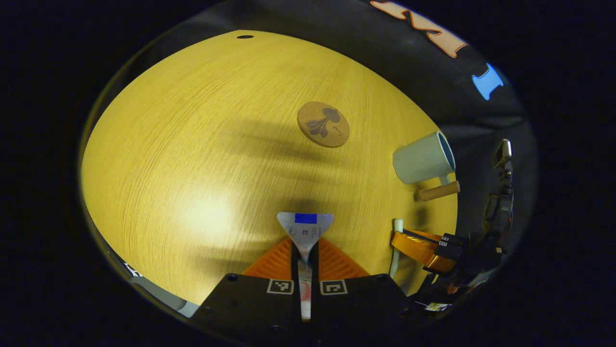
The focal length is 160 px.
1. Give me the depth of the spot at pixel column 197, row 156. Answer in cm.
13.2
2. Give me the depth of the spot at pixel column 218, row 215. Answer in cm.
12.7
3. Give me the depth of the spot at pixel column 333, row 171. Answer in cm.
19.1
4. Give me the depth of the round wooden desktop at pixel column 192, row 144. Answer in cm.
13.2
5. Give me the depth of the spot at pixel column 299, row 208. Answer in cm.
16.0
6. Give me the depth of the spot at pixel column 348, row 238. Answer in cm.
17.2
7. please estimate depth for the spot at pixel column 403, row 116
Answer in cm.
34.4
